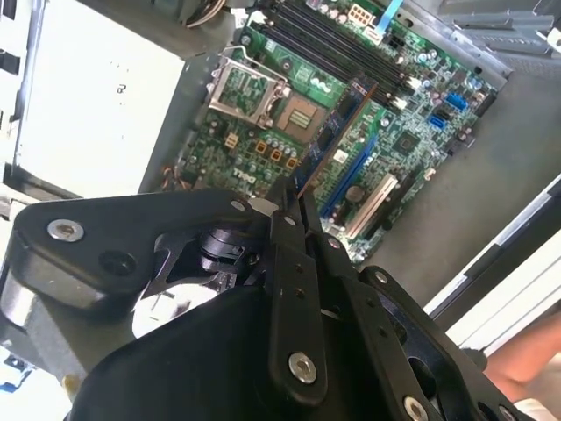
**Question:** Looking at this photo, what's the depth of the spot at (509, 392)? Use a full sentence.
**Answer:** The distance between the lens and the spot at (509, 392) is 73.7 cm.

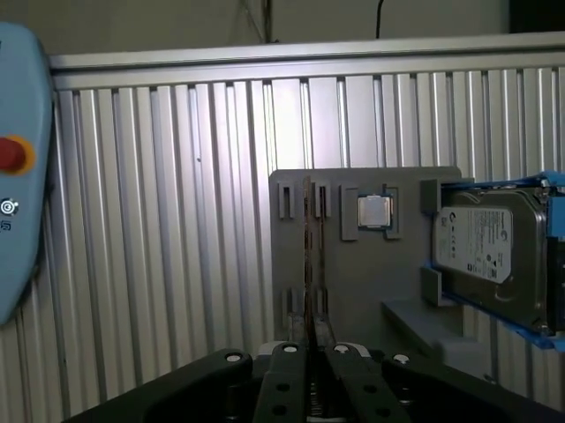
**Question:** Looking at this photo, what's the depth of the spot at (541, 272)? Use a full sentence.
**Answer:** The distance between the lens and the spot at (541, 272) is 22.9 cm.

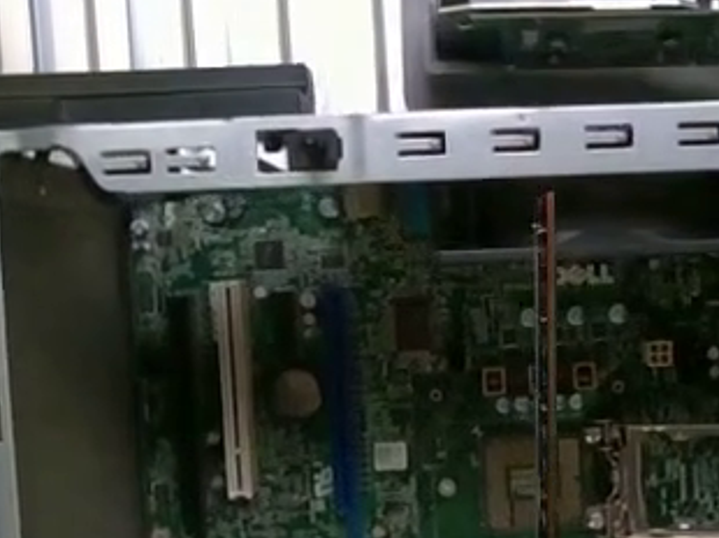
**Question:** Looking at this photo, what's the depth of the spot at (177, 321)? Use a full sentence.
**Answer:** The distance between the lens and the spot at (177, 321) is 37.9 cm.

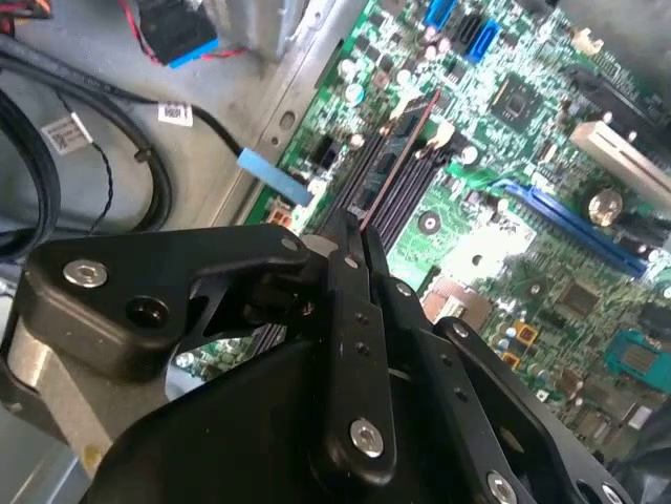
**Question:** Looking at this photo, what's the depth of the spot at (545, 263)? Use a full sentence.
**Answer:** The distance between the lens and the spot at (545, 263) is 22.7 cm.

